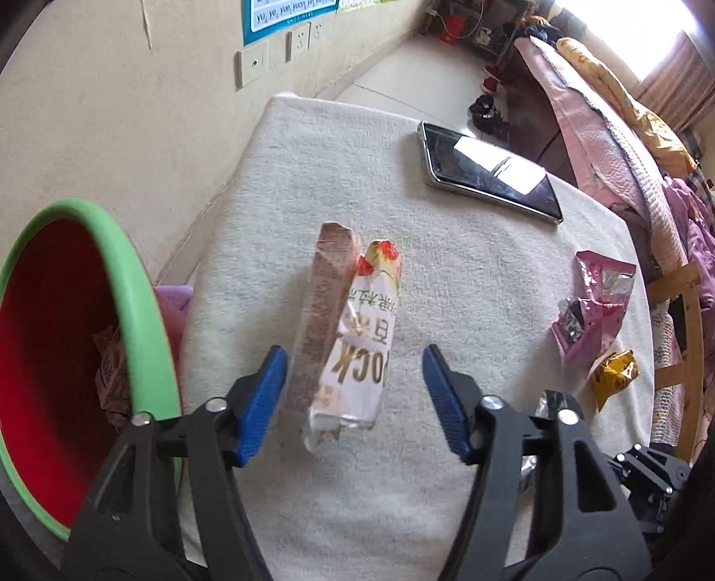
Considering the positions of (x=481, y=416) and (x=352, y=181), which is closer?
(x=481, y=416)

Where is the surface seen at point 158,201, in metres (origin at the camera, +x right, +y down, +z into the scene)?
(-0.349, -0.140, 0.378)

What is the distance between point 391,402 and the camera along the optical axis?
0.139m

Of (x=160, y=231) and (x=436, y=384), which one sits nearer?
(x=436, y=384)

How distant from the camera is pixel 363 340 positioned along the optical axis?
0.351 ft

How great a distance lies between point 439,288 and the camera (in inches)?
6.62

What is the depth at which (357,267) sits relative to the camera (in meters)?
0.123

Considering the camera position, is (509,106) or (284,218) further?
(509,106)

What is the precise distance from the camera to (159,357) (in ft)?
0.339

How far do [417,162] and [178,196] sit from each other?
455mm

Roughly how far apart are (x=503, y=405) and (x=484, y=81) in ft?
5.920

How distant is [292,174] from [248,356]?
0.403ft

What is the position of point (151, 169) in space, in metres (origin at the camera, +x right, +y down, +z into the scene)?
(-0.329, -0.180, 0.324)

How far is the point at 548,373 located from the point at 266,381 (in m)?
0.197

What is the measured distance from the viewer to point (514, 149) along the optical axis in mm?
887

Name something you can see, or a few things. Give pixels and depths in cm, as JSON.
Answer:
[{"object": "phone", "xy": [489, 174], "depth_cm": 20.6}, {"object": "white cloth", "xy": [447, 491], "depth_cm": 12.4}]

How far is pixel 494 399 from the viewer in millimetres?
74

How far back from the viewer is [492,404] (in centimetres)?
7.2
